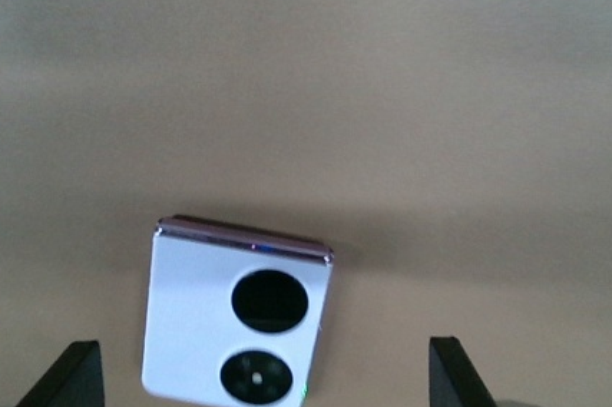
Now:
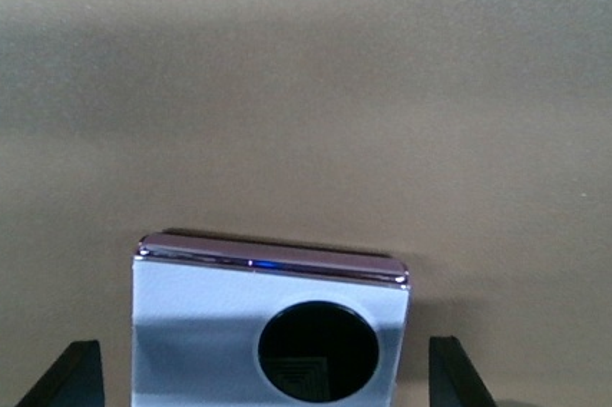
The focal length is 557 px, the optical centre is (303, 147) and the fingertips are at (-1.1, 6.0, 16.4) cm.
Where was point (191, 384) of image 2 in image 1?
[186, 319]
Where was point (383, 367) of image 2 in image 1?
[311, 313]
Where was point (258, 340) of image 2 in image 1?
[231, 292]
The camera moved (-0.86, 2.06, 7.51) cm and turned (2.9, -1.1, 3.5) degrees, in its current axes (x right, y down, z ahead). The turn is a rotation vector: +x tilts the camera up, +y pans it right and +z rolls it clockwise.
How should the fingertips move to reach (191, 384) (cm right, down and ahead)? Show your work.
Match in image 1: (186, 319)
Lens distortion: small
Corrected for the turn = (186, 319) rotated by (-2.9, 1.1, -3.5) degrees = (207, 356)
Disparity in y = 356 - 384 = -28 px
Pixels from centre = 356 - 147 = 209 px
Depth = (focal length * move down - pixels from centre * move ahead) / disparity = (557 * 2.06 - 209 * 7.51) / (-28) = (1147.42 - 1569.59) / (-28) = -422.17 / (-28) = 15.1 cm
Right of the camera = (x - centre x) * depth / focal length = (191 - 303) * 15.1 / 557 = -3.0 cm
Down from the camera = (y - centre y) * depth / focal length = (384 - 147) * 15.1 / 557 = 6.4 cm
Offset = (right, down, depth) - fingertips = (-3.0, 6.4, 15.1) - (-1.1, 6.0, 16.4) = (-1.9, 0.4, -1.3) cm
Is that point where the fingertips would close? yes
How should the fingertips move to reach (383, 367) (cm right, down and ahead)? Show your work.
Match in image 1: (311, 313)
Lens distortion: small
Corrected for the turn = (311, 313) rotated by (-2.9, 1.1, -3.5) degrees = (333, 343)
Disparity in x = 333 - 383 = -50 px
Pixels from centre = 333 - 303 = 30 px
Depth = (focal length * move right - pixels from centre * move ahead) / disparity = (557 * (-0.86) - 30 * 7.51) / (-50) = (-479.02 - 225.3) / (-50) = -704.32 / (-50) = 14.1 cm
Right of the camera = (x - centre x) * depth / focal length = (383 - 303) * 14.1 / 557 = 2.0 cm
Down from the camera = (y - centre y) * depth / focal length = (367 - 147) * 14.1 / 557 = 5.6 cm
Offset = (right, down, depth) - fingertips = (2.0, 5.6, 14.1) - (-1.1, 6.0, 16.4) = (3.1, -0.4, -2.3) cm
Is that point where the fingertips would close? maybe
